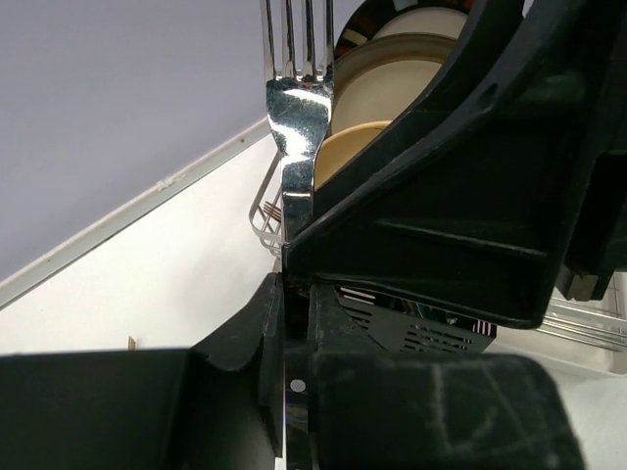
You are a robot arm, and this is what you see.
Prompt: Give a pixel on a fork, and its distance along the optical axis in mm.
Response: (298, 108), 131 millimetres

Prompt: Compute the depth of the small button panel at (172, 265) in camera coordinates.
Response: I don't see a small button panel.

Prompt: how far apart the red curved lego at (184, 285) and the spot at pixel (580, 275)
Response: This photo doesn't show any red curved lego.

